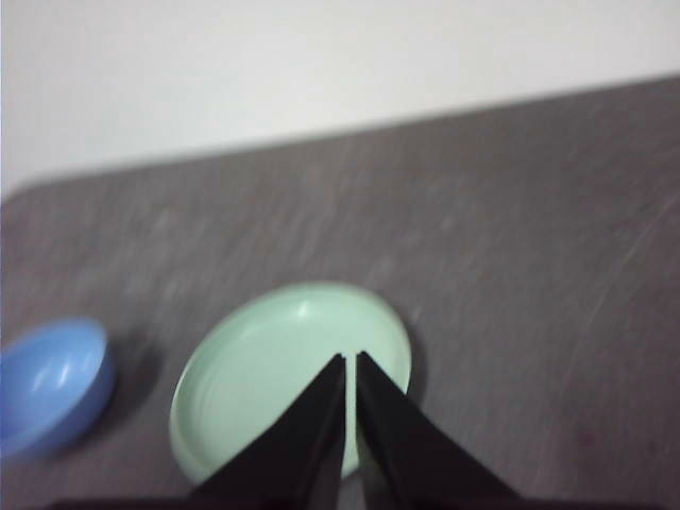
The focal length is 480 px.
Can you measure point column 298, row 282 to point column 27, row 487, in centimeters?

~29.4 cm

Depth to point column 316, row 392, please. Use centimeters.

~9.8 cm

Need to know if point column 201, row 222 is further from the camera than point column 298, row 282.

yes

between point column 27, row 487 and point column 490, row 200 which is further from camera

point column 490, row 200

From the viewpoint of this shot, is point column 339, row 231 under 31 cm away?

no

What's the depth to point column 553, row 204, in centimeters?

~50.7 cm

